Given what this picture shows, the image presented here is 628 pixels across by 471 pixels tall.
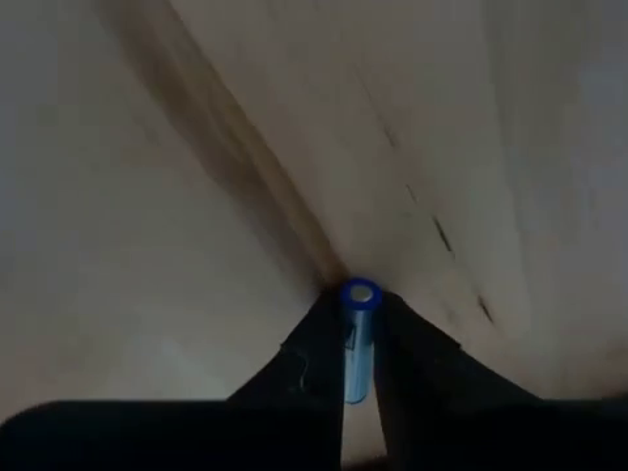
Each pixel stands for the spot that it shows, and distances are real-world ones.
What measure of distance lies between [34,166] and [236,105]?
41mm

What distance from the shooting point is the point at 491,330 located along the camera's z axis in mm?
115

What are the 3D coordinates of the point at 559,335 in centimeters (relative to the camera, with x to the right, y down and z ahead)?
(6.9, 2.8, 11.8)

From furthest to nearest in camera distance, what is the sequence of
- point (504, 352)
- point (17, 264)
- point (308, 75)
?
point (504, 352) → point (17, 264) → point (308, 75)

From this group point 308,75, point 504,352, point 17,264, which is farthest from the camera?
point 504,352

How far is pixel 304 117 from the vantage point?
76mm

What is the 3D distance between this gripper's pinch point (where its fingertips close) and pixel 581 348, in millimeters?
70

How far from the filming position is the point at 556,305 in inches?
4.34

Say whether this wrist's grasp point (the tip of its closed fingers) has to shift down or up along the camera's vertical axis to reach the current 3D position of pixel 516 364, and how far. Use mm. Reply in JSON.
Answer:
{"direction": "down", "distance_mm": 19}

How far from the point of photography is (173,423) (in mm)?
35

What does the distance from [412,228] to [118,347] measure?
0.082 m

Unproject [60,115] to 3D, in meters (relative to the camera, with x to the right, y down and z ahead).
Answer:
(-0.044, -0.021, 0.074)

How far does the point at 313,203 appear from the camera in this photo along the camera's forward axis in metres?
0.087

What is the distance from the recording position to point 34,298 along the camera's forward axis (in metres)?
0.100

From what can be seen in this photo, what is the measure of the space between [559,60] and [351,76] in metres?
0.036

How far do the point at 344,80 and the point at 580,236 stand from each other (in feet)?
0.217

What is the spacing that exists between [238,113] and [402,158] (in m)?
0.032

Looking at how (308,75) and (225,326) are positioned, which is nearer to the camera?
(308,75)

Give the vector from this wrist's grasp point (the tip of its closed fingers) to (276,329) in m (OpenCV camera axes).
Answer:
(-0.020, 0.005, 0.001)

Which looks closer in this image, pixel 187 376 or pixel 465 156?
pixel 465 156

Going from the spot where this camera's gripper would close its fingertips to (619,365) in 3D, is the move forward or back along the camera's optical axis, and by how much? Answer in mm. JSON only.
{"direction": "forward", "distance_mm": 20}

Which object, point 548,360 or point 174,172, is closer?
point 174,172

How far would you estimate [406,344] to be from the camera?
0.248 ft

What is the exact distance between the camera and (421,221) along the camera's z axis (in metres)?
0.091

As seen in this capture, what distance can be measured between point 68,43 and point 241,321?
70 millimetres

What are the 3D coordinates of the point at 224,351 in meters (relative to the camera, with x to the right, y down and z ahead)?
(-0.024, 0.032, 0.115)

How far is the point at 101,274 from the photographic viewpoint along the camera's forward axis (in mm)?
96
